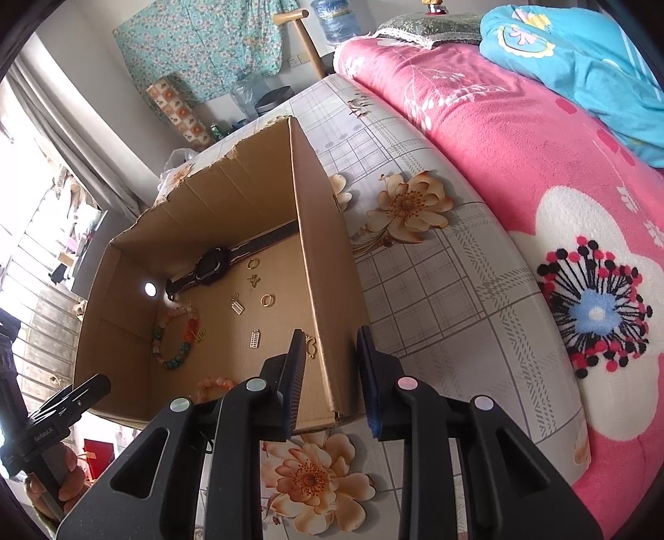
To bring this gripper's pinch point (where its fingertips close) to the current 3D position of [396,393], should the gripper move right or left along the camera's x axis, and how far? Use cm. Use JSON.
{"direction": "right", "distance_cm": 2.0}

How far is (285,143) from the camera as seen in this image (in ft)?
0.667

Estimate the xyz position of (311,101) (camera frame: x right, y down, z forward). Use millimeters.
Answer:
(-38, -375, 457)

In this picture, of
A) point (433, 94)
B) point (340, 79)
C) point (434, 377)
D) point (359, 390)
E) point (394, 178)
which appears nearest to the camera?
point (359, 390)

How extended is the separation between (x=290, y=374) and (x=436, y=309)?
131mm

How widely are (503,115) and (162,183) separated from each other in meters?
1.781

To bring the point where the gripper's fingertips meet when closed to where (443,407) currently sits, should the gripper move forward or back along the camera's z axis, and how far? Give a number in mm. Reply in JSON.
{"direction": "back", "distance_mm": 65}

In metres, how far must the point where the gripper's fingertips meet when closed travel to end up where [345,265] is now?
0.064

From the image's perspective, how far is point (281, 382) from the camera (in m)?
0.079

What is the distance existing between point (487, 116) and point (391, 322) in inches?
10.51

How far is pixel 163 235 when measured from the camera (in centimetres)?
26.2

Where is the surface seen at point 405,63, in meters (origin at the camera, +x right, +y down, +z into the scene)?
(0.143, -0.396, 0.340)

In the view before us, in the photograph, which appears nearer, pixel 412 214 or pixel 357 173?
pixel 412 214

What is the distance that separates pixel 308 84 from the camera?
1.574 meters

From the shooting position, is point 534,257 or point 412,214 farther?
point 412,214

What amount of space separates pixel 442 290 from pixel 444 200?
86 mm

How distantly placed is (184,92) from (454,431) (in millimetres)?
2281

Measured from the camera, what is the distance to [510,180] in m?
0.181

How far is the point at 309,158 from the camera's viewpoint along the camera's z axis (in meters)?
0.186

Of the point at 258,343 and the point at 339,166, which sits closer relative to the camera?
the point at 258,343

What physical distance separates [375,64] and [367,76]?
35mm

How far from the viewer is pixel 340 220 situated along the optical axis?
0.754ft

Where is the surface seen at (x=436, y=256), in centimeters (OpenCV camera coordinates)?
(8.6, -1.5, 19.1)

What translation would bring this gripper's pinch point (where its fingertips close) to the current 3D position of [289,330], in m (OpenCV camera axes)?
(-0.036, 0.012, 0.092)

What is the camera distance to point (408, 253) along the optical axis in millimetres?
207

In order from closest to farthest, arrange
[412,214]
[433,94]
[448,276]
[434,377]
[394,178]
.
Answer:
[434,377] → [448,276] → [412,214] → [394,178] → [433,94]

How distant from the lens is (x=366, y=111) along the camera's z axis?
13.08 inches
